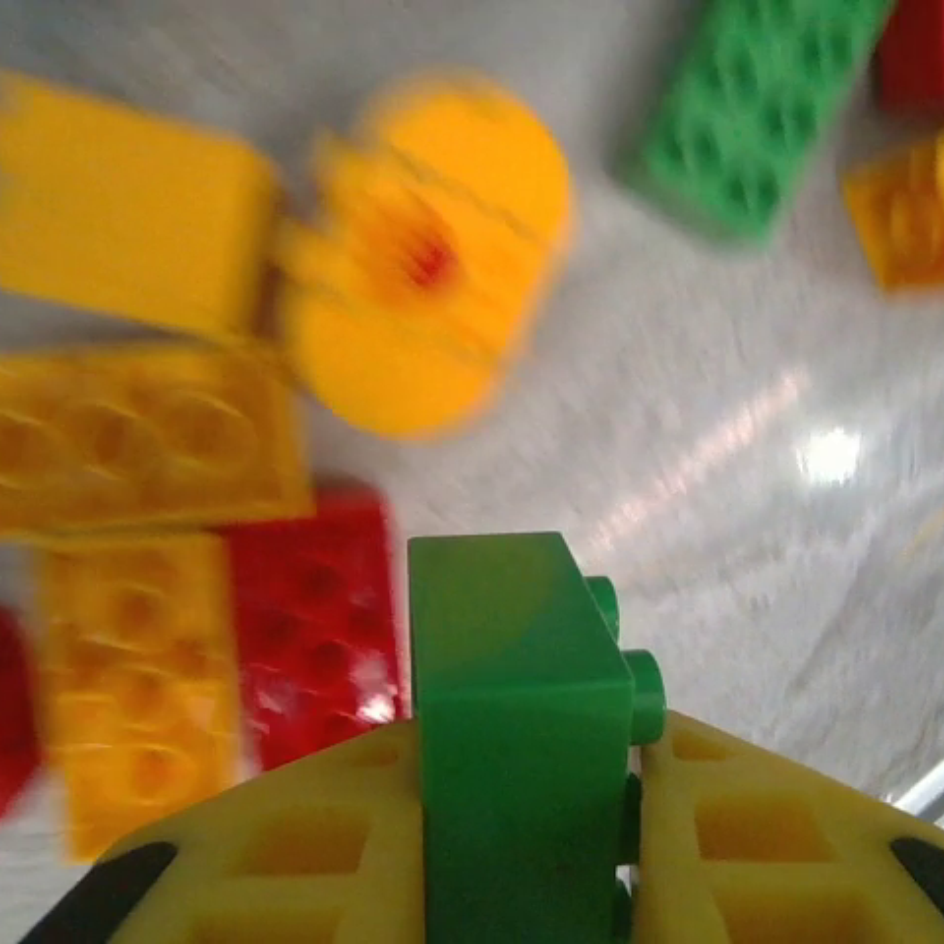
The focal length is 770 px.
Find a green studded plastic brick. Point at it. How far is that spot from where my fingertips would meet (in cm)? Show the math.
Where the fingertips would meet: at (525, 763), depth ≈ 9.3 cm
Green studded plastic brick: at (769, 69), depth ≈ 15.5 cm
Forward = object depth − fingertip depth = 15.5 − 9.3 = 6.2 cm
Right of the fingertips ≈ 5.0 cm
Down from the fingertips ≈ -11.7 cm
Straight-line distance = √(forward² + right² + down²) = √(6.2² + 5.0² + (-11.7)²) = 14.2 cm
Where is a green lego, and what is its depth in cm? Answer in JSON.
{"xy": [533, 707], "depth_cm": 6.9}
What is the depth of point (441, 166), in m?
0.13
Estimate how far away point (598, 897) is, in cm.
7.6
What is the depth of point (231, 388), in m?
0.14
